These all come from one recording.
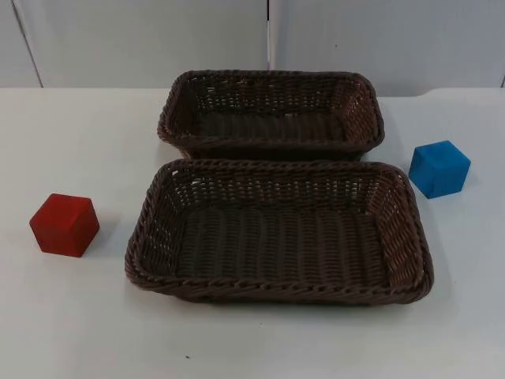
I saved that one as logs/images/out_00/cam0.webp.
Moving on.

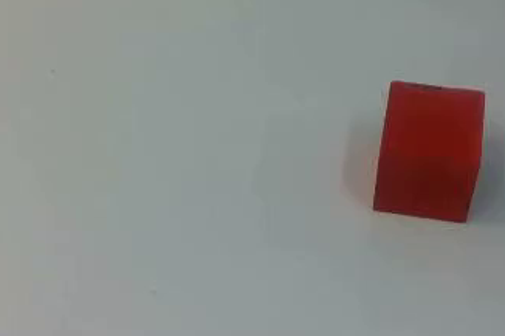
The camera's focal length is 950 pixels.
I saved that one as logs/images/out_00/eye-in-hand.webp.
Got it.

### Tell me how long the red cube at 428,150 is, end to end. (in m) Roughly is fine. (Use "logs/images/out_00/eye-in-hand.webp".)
About 0.07 m.

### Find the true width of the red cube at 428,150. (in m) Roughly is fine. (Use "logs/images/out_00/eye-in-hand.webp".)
About 0.05 m.

